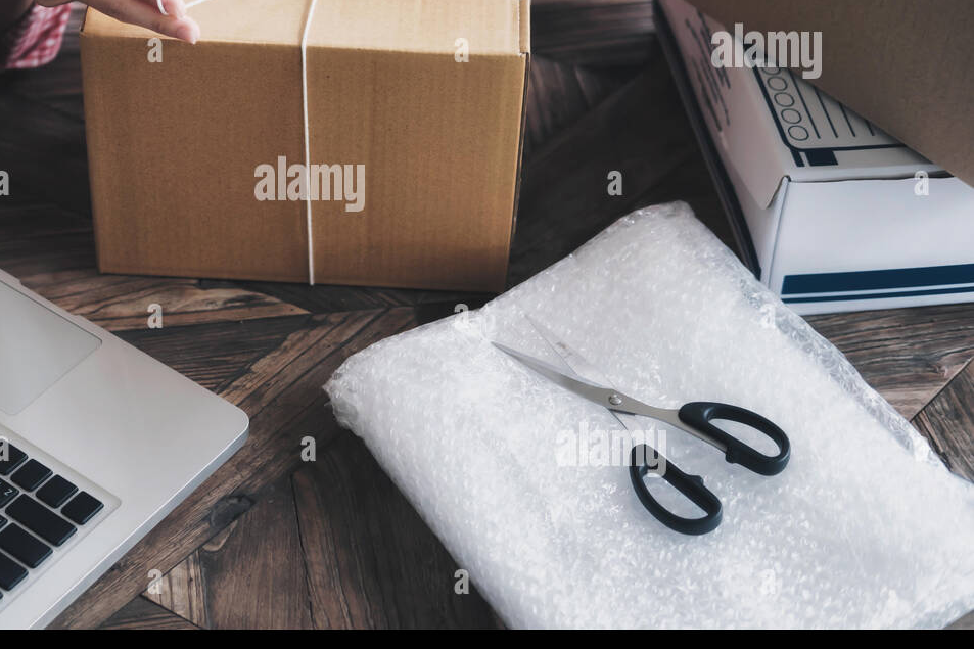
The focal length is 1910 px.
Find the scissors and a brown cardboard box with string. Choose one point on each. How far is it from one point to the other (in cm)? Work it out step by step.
Scissors: at (678, 420), depth: about 121.8 cm
Brown cardboard box with string: at (317, 85), depth: about 126.4 cm
Gap across the image: about 31.6 cm
Depth gap = 126.4 - 121.8 = 4.6 cm
Distance = sqrt(gap across the image^2 + depth gap^2) = sqrt(31.6^2 + 4.6^2) = 31.9 cm
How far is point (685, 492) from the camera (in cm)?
119.1
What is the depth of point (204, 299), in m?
1.368
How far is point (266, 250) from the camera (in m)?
1.362
